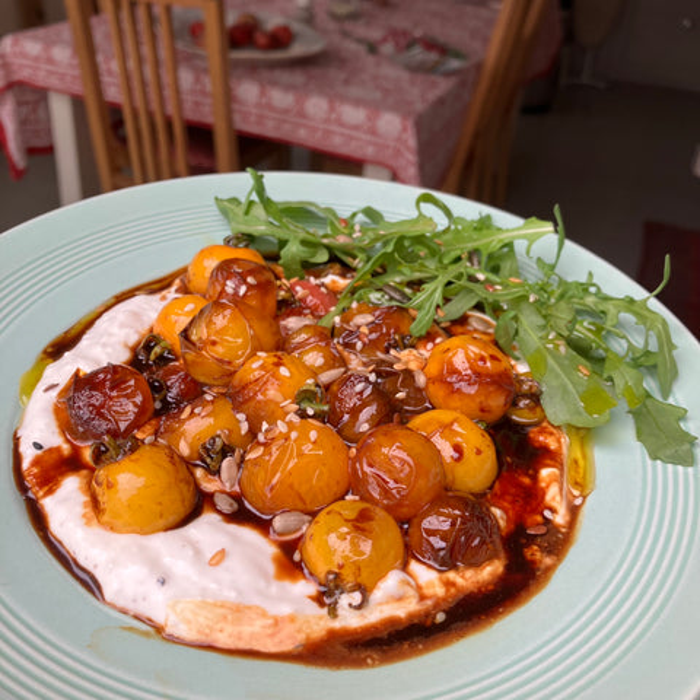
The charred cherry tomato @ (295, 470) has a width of 0.029 m.
